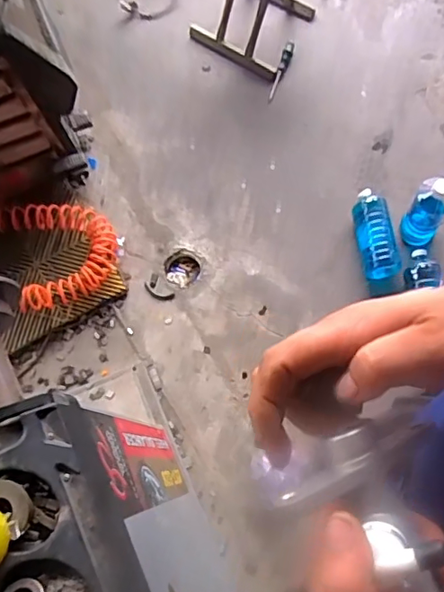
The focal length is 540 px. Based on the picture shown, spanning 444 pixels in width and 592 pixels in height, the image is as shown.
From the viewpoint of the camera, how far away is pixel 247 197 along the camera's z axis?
1.553 metres

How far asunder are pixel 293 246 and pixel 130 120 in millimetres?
588

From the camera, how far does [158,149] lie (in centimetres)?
162.7

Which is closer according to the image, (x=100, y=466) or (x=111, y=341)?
(x=100, y=466)

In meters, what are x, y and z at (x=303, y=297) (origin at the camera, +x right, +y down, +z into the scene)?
(0.226, 0.012, 1.506)

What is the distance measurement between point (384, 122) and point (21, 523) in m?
1.390

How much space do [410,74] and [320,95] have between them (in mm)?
253

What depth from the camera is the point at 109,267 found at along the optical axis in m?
1.514

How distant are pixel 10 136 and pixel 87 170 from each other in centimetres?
21.4

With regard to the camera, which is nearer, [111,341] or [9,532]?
[9,532]

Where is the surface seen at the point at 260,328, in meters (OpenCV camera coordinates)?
(0.102, 0.091, 1.423)

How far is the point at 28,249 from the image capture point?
61.43 inches

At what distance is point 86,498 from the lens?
0.677 metres

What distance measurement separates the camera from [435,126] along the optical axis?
1546 mm

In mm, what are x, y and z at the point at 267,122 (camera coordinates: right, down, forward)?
(130, -468, 1606)

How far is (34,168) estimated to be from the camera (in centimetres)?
160.6

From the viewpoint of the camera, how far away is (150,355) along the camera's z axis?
1.444 metres

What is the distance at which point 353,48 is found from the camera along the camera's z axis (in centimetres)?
165.9

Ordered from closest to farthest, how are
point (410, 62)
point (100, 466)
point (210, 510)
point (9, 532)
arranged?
point (9, 532) → point (100, 466) → point (210, 510) → point (410, 62)

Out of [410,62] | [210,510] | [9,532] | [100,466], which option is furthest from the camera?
[410,62]

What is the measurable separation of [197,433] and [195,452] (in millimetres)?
49

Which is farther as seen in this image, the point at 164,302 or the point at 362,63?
the point at 362,63

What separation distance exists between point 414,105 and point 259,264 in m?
0.609
